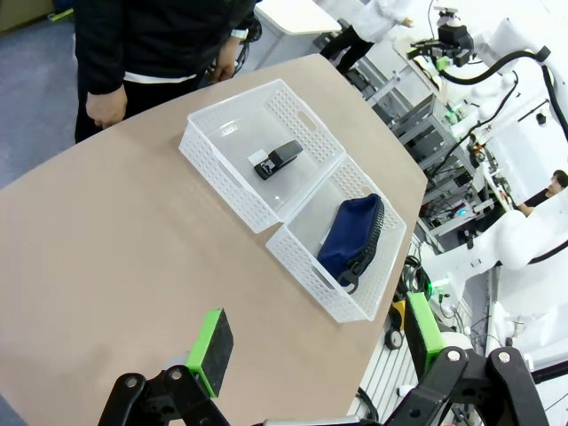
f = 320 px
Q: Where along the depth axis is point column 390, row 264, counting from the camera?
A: 58.8 cm
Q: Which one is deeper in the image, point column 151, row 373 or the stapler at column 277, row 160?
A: the stapler at column 277, row 160
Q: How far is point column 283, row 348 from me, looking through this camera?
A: 45.5 cm
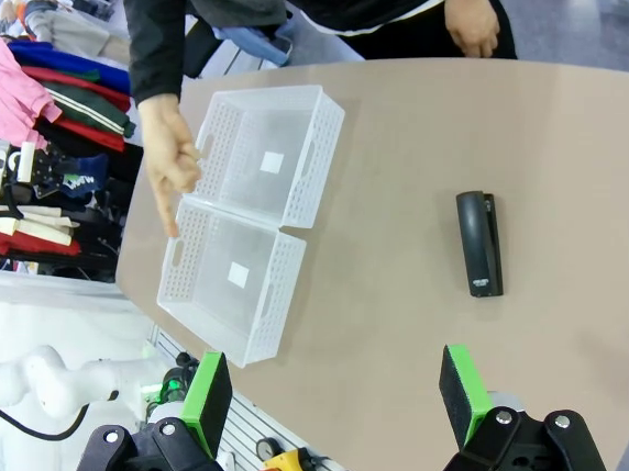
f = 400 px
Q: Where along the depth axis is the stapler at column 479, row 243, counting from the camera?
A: 39.6 cm
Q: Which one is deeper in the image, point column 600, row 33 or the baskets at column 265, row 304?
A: point column 600, row 33
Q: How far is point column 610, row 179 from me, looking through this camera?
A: 34.7 cm
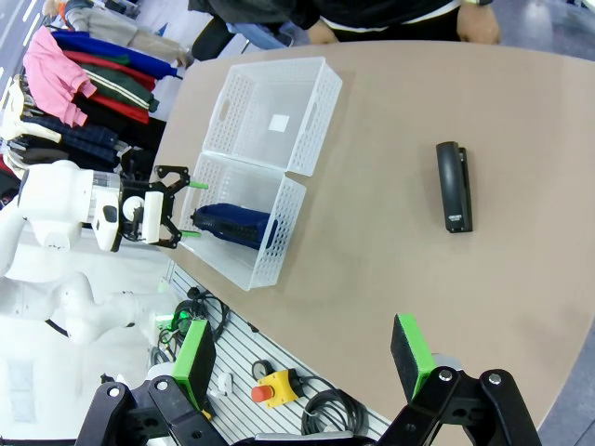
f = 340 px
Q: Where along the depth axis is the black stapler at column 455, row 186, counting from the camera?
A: 39.4 cm
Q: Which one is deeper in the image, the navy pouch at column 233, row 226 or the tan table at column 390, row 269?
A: the navy pouch
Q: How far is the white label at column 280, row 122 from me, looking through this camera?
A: 68.1 cm
